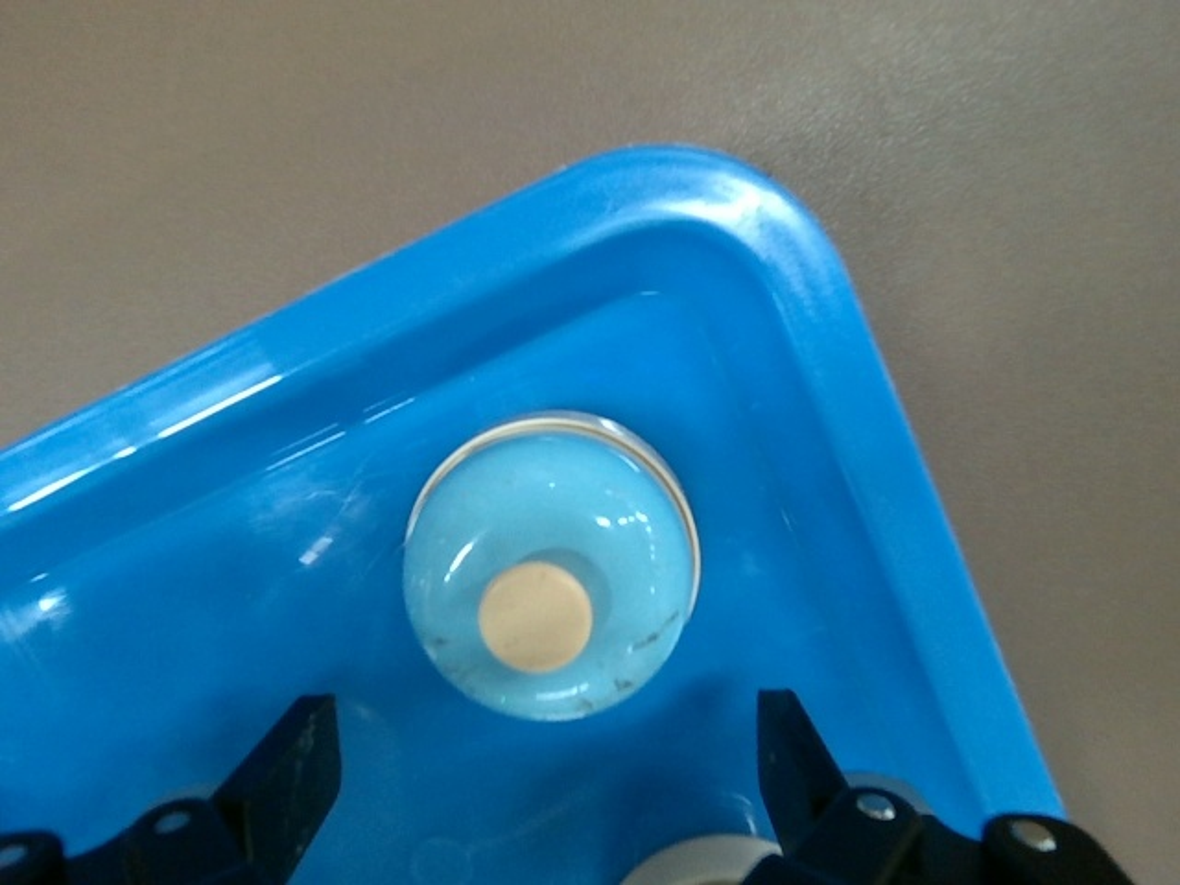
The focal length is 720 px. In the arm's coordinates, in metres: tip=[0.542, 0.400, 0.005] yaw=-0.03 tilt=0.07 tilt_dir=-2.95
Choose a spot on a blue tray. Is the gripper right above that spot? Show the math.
Blue tray: at (203, 526)
Spot straight below the gripper: (550, 690)
Gap right in the picture ≈ -0.081 m
Gap up in the picture ≈ 0.041 m
Picture right, in the arm's axes = (cos(yaw), sin(yaw)) = (cos(-0.03), sin(-0.03)) = (1.000, -0.030)
Picture up, in the arm's axes = (-sin(yaw), cos(yaw)) = (0.030, 1.000)
Move = gap right × picture right + gap up × picture up = -0.081 × (1.000, -0.030) + 0.041 × (0.030, 1.000) = (-0.080, 0.043) m
Goal = tip + move = (0.542, 0.400) + (-0.080, 0.043) = (0.462, 0.443) m
Length of the move = √((-0.080)² + 0.043²) = 0.091 m
Lined up (within 0.02 m)? 0.091 ≥ 0.02, so no
